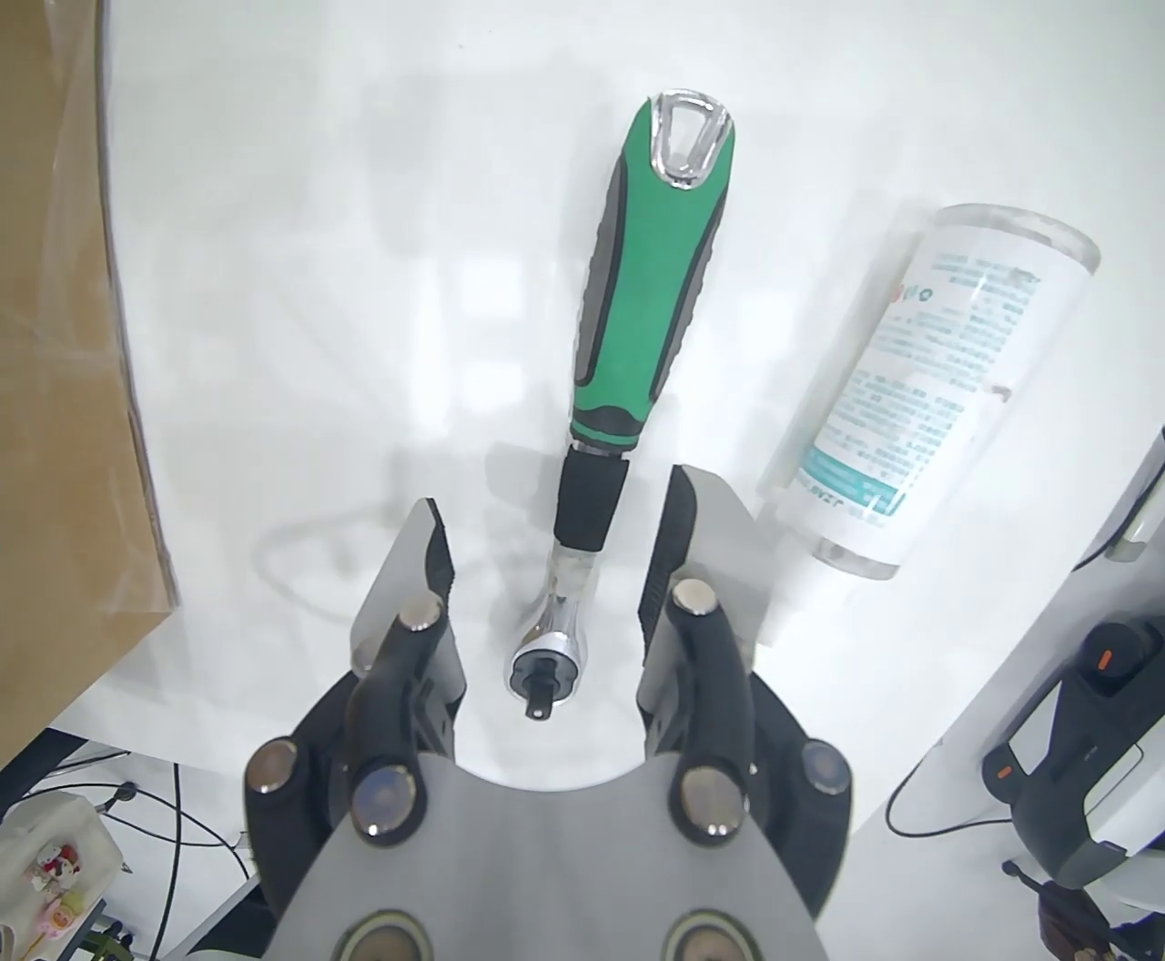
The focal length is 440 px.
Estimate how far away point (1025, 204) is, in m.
0.116
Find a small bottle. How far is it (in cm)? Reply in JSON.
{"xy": [985, 295], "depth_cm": 9.8}
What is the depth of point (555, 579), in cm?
16.3
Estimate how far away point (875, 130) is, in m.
0.112
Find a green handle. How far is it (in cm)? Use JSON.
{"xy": [665, 201], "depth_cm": 10.1}
